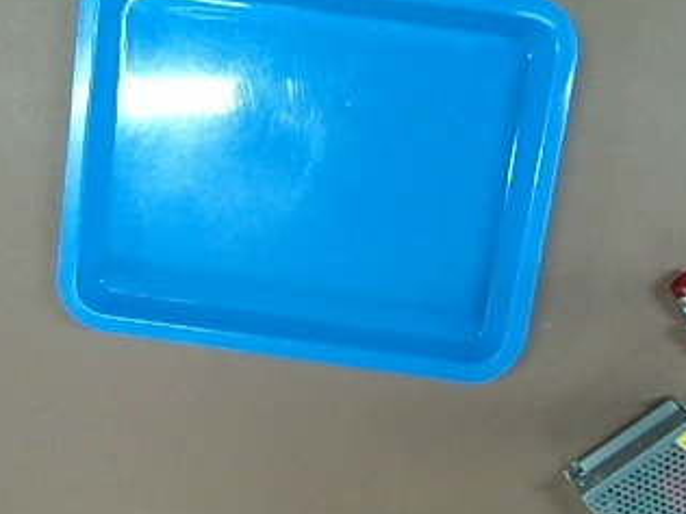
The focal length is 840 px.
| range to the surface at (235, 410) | 625 mm. |
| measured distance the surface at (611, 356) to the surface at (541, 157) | 161 mm. |
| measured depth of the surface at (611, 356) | 627 mm. |
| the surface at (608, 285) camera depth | 621 mm. |
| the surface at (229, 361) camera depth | 621 mm. |
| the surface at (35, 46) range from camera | 594 mm. |
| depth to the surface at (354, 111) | 603 mm. |
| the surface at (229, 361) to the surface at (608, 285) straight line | 283 mm. |
